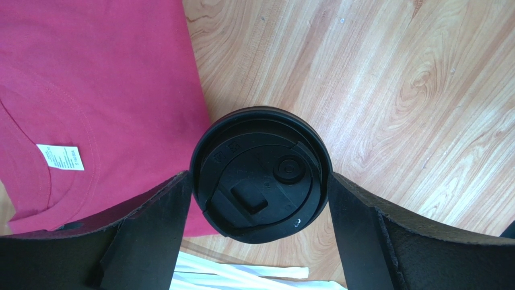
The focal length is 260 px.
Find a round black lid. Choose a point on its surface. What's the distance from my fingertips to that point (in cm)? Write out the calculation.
Where the fingertips would meet: at (259, 180), depth ≈ 14.9 cm
Round black lid: at (262, 168), depth ≈ 14.6 cm
Forward = object depth − fingertip depth = 14.6 − 14.9 = -0.3 cm
Right of the fingertips ≈ 0.1 cm
Down from the fingertips ≈ -0.7 cm
Distance = √(forward² + right² + down²) = √((-0.3)² + 0.1² + (-0.7)²) = 0.8 cm
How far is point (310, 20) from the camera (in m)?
0.21
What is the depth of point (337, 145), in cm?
24.8
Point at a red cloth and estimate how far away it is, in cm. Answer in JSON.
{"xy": [101, 91], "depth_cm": 22.0}
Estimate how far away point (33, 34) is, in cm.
20.7
